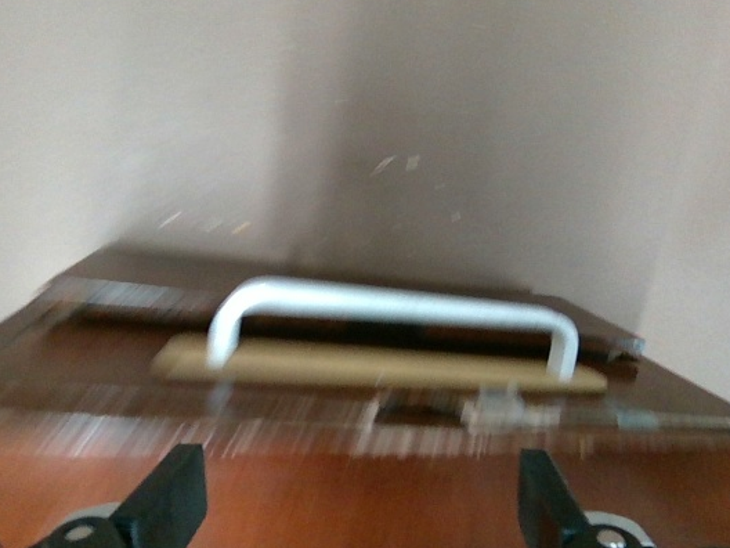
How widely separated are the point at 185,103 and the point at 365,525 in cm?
26.9

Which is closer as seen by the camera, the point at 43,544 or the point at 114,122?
the point at 43,544

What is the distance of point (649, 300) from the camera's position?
1.425ft

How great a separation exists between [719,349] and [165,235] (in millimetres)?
466

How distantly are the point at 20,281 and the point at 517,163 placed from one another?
342mm

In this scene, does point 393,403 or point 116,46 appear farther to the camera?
point 116,46

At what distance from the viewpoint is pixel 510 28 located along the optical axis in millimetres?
364

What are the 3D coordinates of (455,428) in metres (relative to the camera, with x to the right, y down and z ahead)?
(0.033, 0.056, 0.191)

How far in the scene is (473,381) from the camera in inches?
8.92

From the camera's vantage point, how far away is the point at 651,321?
0.440m

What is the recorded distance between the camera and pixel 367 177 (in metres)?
0.368

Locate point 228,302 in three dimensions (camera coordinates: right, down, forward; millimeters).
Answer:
(-54, 11, 215)

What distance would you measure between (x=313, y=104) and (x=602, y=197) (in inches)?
8.92

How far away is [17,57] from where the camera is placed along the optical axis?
0.316 meters

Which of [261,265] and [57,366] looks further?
[261,265]

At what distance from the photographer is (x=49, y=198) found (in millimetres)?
335

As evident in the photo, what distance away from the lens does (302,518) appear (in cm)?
18.4

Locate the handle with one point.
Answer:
[389,317]
